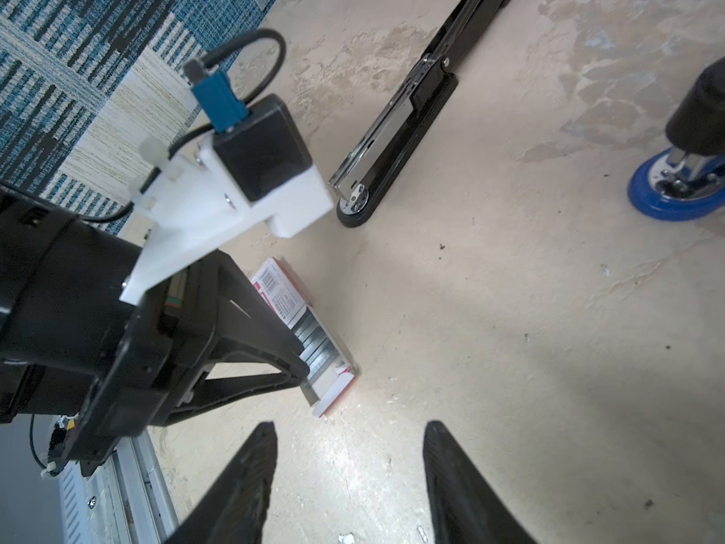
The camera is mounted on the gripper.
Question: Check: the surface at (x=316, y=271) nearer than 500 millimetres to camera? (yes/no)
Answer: yes

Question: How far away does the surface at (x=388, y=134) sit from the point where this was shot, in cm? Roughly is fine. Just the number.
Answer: 25

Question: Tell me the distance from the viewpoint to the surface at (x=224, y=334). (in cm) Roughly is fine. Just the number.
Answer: 13

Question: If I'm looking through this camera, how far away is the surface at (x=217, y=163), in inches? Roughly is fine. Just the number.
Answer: 4

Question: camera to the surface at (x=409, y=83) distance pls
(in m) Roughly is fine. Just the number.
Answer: 0.26

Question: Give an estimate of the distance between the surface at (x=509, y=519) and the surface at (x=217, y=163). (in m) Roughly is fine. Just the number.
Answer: 0.12

